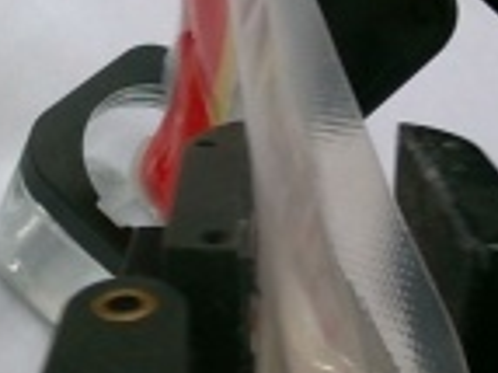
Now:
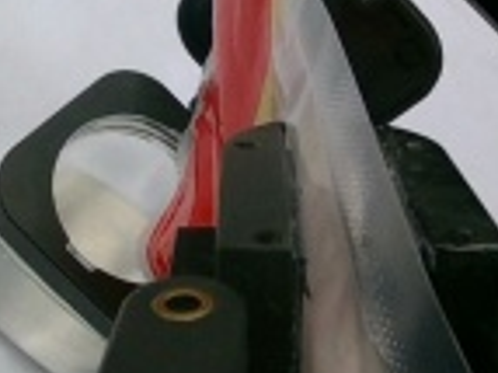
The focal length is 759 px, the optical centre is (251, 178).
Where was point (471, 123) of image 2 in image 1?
[495, 118]
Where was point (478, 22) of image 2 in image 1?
[494, 19]
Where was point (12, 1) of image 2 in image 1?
[42, 0]
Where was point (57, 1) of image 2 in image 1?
[85, 0]
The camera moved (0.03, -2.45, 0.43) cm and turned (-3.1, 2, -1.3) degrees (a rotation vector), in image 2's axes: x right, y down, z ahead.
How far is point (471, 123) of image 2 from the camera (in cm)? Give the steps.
In image 1: (495, 118)
Lens distortion: small
With the camera's turn undone = (495, 118) rotated by (3.1, -2, 1.3) degrees = (469, 83)
Disparity in y = 83 - 123 = -40 px
Pixels from centre = 83 - 178 = -95 px
Depth = (focal length · move down - pixels from centre · move ahead) / disparity = (759 · (-2.45) - (-95) · 0.43) / (-40) = (-1859.55 - (-40.85)) / (-40) = -1818.7 / (-40) = 45.5 cm
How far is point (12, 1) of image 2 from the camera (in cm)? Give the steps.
In image 1: (42, 0)
Lens distortion: small
With the camera's turn undone = (42, 0) rotated by (3.1, -2, 1.3) degrees = (15, -51)
Disparity in y = -51 - 1 = -52 px
Pixels from centre = -51 - 178 = -229 px
Depth = (focal length · move down - pixels from centre · move ahead) / disparity = (759 · (-2.45) - (-229) · 0.43) / (-52) = (-1859.55 - (-98.47)) / (-52) = -1761.08 / (-52) = 33.9 cm
